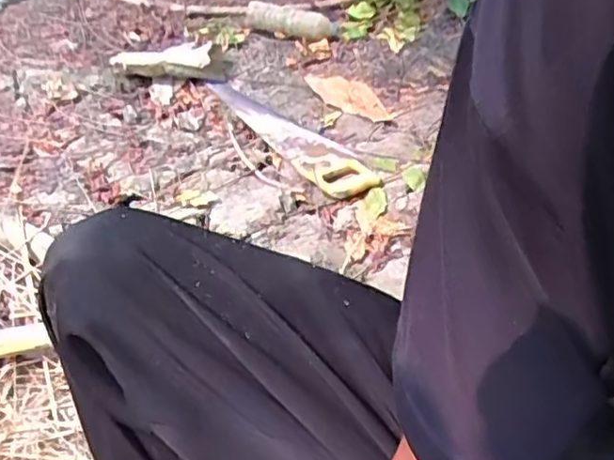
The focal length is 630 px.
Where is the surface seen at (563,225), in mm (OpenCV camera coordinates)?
(88, -1, 214)

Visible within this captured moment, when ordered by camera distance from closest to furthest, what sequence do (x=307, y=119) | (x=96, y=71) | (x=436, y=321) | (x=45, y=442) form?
(x=436, y=321)
(x=45, y=442)
(x=307, y=119)
(x=96, y=71)

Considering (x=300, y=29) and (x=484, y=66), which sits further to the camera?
(x=300, y=29)

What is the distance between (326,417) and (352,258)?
2.140 ft

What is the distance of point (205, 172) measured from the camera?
1.18m

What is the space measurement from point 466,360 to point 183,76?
1.27 meters

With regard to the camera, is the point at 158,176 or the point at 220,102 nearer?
the point at 158,176

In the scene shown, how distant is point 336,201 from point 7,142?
0.69 metres

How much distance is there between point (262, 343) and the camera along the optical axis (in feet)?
1.31

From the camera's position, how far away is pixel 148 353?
393 millimetres

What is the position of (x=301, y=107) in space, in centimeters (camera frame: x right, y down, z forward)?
(-1.3, -27.2, 138.7)

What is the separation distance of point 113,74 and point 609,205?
1.39m

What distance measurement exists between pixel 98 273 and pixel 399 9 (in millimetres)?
1445

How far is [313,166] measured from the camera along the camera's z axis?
117.9 centimetres

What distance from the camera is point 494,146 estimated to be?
212mm

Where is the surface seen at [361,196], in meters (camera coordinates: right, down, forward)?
(0.099, -0.061, 1.140)

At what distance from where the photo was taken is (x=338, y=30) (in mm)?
1583

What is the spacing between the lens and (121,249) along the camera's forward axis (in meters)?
0.39

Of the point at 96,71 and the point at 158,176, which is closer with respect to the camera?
the point at 158,176

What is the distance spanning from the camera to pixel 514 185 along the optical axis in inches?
8.52

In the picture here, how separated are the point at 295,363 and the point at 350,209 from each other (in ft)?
2.42

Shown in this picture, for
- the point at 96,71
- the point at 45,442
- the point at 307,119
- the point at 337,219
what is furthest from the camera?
the point at 96,71

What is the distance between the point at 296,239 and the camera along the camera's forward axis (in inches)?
41.55
